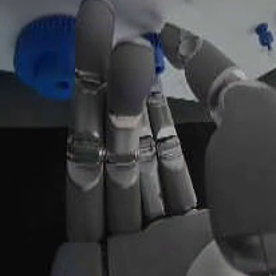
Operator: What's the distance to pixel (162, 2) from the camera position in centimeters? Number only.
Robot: 9.4
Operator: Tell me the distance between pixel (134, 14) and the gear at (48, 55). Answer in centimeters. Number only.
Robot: 5.3
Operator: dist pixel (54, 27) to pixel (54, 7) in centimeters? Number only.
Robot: 0.8
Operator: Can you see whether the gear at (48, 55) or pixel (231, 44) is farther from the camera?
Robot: pixel (231, 44)
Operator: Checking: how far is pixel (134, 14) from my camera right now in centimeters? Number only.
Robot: 9.9
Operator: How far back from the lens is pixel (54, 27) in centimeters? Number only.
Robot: 8.8
